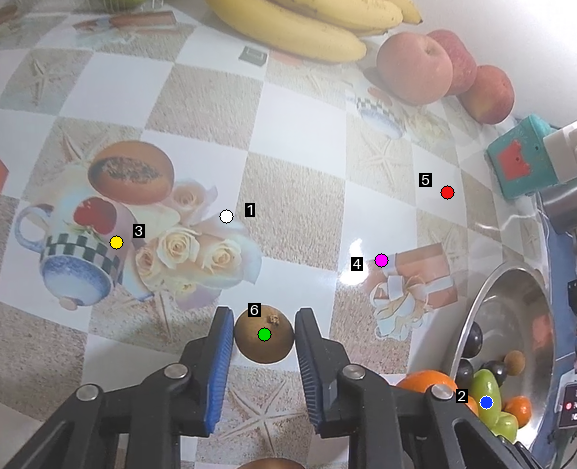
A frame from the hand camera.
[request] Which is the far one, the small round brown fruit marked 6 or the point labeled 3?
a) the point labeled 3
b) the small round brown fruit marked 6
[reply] a
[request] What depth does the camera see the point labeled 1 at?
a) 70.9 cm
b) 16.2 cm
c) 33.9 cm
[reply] b
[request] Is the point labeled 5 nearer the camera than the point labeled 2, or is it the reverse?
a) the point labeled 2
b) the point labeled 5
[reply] a
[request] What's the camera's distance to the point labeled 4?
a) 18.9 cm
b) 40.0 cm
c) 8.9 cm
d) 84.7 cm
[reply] a
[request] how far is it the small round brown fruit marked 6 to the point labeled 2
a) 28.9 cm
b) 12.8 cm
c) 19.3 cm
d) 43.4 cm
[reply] c
